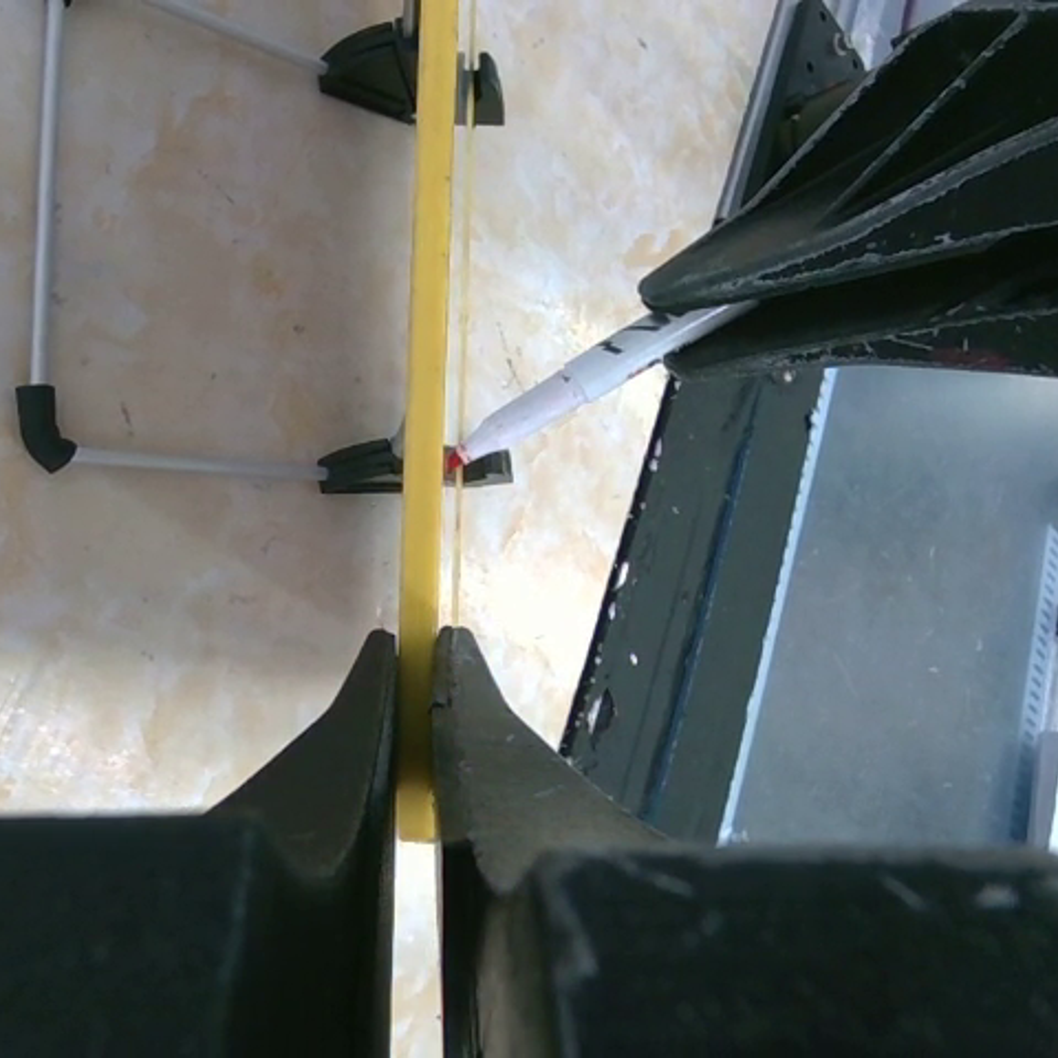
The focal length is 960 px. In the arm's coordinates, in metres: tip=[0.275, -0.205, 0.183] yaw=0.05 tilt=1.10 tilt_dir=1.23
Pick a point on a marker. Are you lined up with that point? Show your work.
Marker: pixel (574, 393)
Going straight down, the gripper lands at: (85, 637)
Gap right in the image ~ 0.054 m
Gap up in the image ~ 0.053 m
Image right, in the arm's axes = (cos(yaw), sin(yaw)) = (cos(0.05), sin(0.05)) = (0.999, 0.050)
Image up, in the arm's axes = (-sin(yaw), cos(yaw)) = (-0.050, 0.999)
Move = gap right * image right + gap up * image up = 0.054 * (0.999, 0.050) + 0.053 * (-0.050, 0.999) = (0.051, 0.056) m
Goal = tip + move = (0.275, -0.205) + (0.051, 0.056) = (0.326, -0.149) m
Length of the move = sqrt(0.051**2 + 0.056**2) = 0.076 m
Lined up (within 0.02 m)? 0.076 >= 0.02, so no
